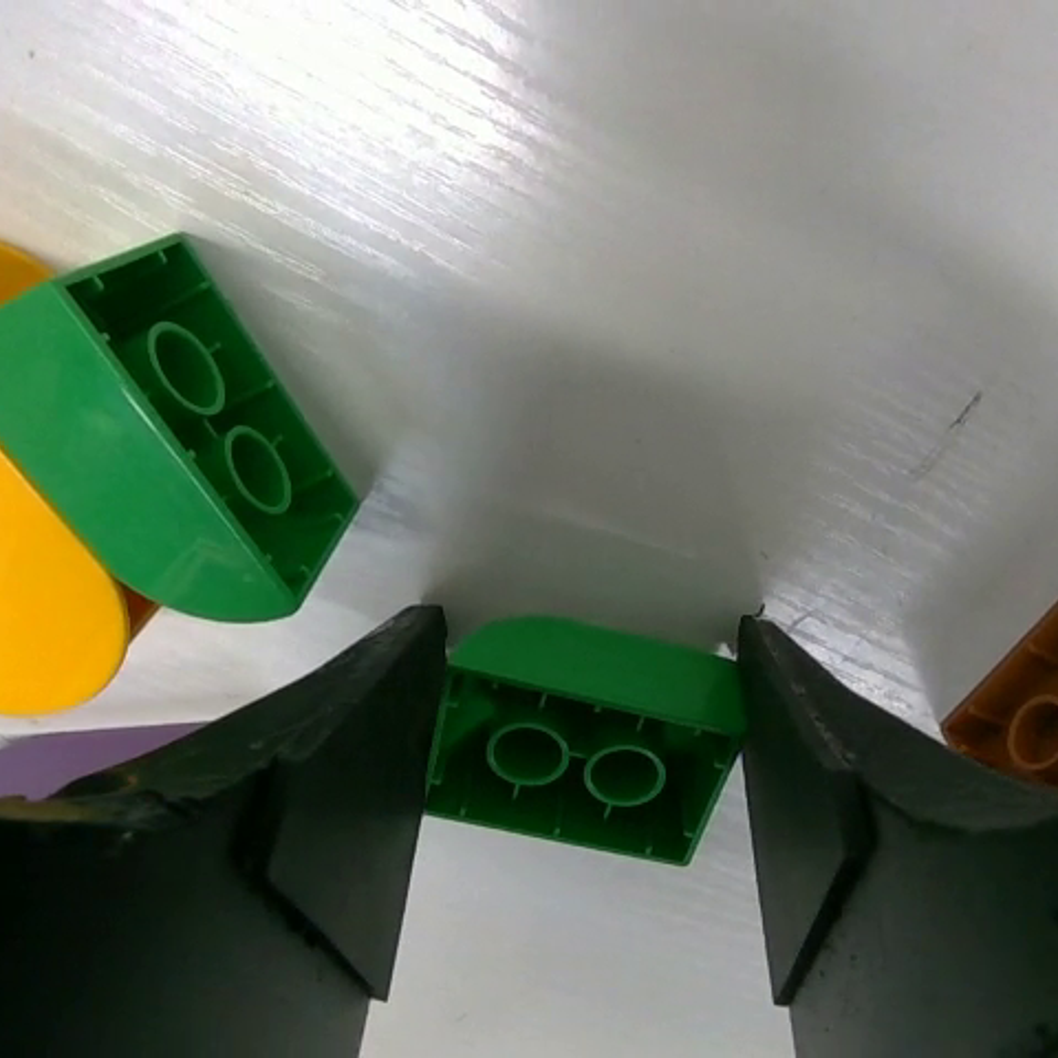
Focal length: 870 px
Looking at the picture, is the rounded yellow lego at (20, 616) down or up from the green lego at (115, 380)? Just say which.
down
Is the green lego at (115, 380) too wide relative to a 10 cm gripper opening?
nope
